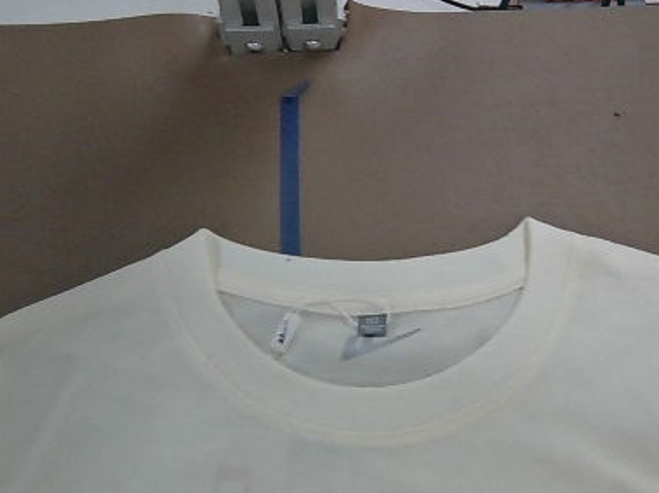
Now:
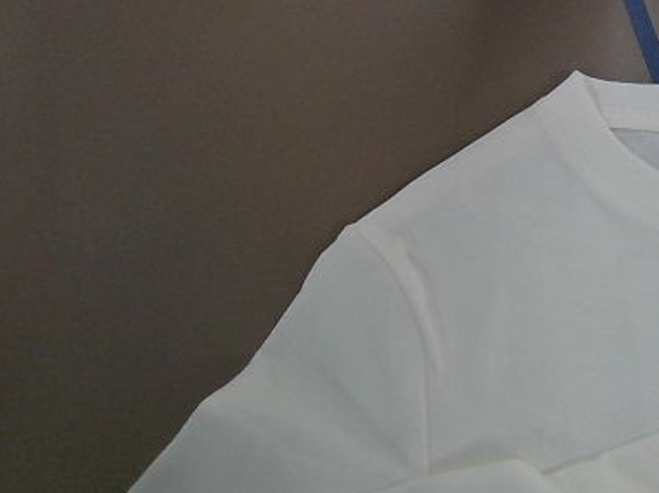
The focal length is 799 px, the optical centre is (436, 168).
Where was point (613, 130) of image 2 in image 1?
[220, 293]
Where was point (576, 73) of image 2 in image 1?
[204, 230]
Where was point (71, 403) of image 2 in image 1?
out of view
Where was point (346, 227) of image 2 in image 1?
out of view
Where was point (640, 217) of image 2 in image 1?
[215, 385]
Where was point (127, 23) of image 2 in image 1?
out of view
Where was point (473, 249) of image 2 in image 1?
[40, 394]
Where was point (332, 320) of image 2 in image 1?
out of view
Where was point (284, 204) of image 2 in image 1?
out of view
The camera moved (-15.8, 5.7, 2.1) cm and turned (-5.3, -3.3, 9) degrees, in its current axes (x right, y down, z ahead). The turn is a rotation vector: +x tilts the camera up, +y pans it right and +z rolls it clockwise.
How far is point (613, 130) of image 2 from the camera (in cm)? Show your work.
In image 1: (220, 293)
Lens distortion: small
Without the rotation = (220, 293) rotated by (5.3, 3.3, -9) degrees = (287, 245)
Disparity in x = 287 - 613 = -326 px
Pixels from centre = 287 - 436 = -149 px
Depth = (focal length * move right - pixels from centre * move ahead) / disparity = (799 * (-15.8) - (-149) * 2.1) / (-326) = (-12624.2 - (-312.9)) / (-326) = -12311.3 / (-326) = 37.8 cm
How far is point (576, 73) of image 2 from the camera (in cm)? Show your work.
In image 1: (204, 230)
Lens distortion: small
Without the rotation = (204, 230) rotated by (5.3, 3.3, -9) degrees = (260, 187)
Disparity in x = 260 - 576 = -316 px
Pixels from centre = 260 - 436 = -176 px
Depth = (focal length * move right - pixels from centre * move ahead) / disparity = (799 * (-15.8) - (-176) * 2.1) / (-316) = (-12624.2 - (-369.6)) / (-316) = -12254.6 / (-316) = 38.8 cm
